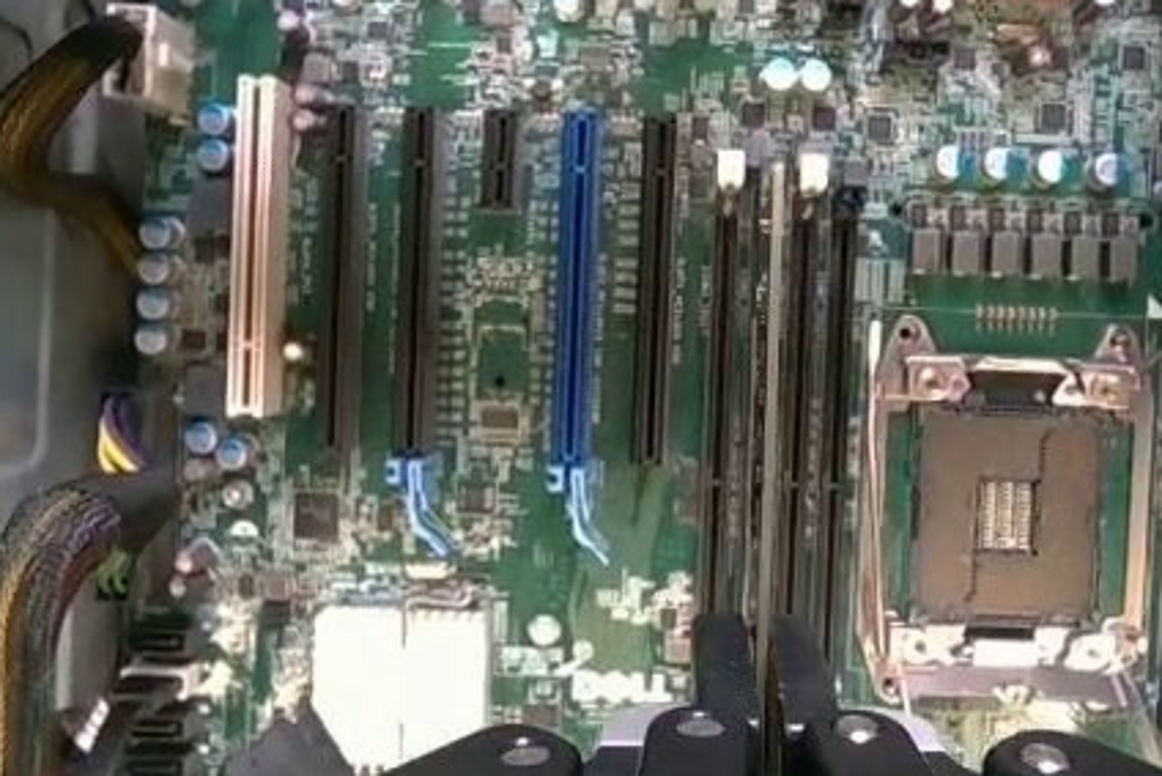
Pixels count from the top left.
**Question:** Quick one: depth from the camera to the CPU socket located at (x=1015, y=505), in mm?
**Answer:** around 284 millimetres

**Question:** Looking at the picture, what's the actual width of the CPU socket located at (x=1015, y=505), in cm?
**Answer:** around 7.7 centimetres

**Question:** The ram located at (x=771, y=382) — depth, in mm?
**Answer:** around 280 millimetres

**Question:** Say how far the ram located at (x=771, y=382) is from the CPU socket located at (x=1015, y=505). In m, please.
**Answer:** around 0.073 metres

